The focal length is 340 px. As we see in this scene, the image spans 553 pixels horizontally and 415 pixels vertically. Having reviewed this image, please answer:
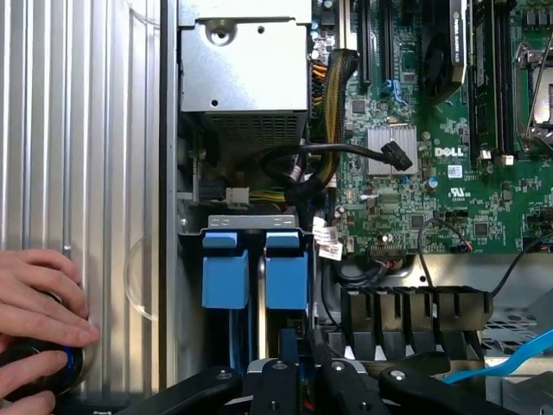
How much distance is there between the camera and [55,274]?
305 millimetres

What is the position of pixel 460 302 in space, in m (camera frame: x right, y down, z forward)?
(0.129, 0.063, 0.235)

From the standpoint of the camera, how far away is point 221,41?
171 millimetres

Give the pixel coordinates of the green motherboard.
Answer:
(415, 173)

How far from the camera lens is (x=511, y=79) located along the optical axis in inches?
12.14

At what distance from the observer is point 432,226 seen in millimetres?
312

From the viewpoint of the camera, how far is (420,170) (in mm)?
314

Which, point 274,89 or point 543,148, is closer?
point 274,89

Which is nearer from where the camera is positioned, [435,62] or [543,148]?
[435,62]

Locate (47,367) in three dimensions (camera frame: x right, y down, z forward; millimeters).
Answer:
(-191, 130, 281)

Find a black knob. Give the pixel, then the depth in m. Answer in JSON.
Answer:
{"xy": [76, 367], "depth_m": 0.315}

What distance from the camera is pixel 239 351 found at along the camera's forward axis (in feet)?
0.649

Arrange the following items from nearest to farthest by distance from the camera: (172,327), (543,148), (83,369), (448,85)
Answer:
(172,327)
(448,85)
(543,148)
(83,369)

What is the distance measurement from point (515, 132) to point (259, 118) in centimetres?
26.7

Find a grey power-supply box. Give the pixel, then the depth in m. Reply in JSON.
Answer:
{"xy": [246, 60], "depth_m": 0.170}

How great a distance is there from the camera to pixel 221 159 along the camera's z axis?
22.0cm

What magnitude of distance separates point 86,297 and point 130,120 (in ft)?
0.603

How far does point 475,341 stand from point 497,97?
8.36 inches

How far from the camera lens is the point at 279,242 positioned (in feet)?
0.563

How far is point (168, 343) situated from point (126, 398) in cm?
23.0
